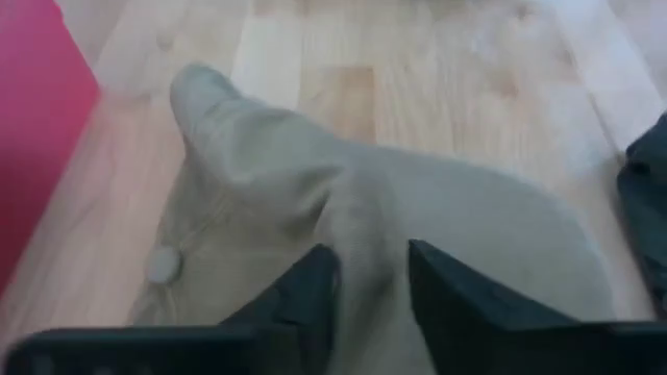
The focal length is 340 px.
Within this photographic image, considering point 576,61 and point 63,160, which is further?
point 576,61

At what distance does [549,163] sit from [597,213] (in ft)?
0.117

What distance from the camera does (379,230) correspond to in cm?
14.7

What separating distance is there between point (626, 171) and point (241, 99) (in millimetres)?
205

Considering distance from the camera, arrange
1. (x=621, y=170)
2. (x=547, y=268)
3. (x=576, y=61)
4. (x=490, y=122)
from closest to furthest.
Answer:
(x=547, y=268) < (x=621, y=170) < (x=490, y=122) < (x=576, y=61)

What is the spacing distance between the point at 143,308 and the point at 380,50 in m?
0.210

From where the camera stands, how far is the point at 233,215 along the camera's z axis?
15.9 cm

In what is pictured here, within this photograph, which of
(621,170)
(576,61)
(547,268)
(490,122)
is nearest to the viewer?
(547,268)

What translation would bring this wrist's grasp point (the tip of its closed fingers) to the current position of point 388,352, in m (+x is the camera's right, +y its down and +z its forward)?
(0.010, 0.044, 0.021)

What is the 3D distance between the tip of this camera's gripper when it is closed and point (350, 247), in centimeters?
2.2

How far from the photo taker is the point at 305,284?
2.89 inches

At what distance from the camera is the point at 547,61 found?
0.231 meters

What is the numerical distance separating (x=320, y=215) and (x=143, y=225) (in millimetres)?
97

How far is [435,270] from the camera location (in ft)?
0.266

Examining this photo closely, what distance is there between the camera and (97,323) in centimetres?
15.1

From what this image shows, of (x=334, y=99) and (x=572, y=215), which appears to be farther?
(x=334, y=99)

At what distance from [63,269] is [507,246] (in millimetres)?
213

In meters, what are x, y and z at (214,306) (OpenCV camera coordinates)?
(-0.054, 0.051, 0.147)

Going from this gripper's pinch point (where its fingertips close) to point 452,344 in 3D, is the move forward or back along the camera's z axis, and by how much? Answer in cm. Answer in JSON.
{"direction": "back", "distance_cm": 3.6}

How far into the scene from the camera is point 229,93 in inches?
7.45

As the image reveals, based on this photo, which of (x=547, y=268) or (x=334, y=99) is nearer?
(x=547, y=268)

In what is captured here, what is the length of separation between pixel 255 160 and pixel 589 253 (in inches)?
6.52

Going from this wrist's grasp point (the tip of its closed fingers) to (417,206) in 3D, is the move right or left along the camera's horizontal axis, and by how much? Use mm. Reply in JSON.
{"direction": "right", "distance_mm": 30}

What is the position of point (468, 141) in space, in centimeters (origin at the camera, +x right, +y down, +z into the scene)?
(7.8, -2.9, 19.9)

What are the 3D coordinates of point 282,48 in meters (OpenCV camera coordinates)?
(-0.037, -0.100, 0.236)

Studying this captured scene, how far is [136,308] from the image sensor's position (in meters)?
0.154

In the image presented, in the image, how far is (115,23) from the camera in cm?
24.7
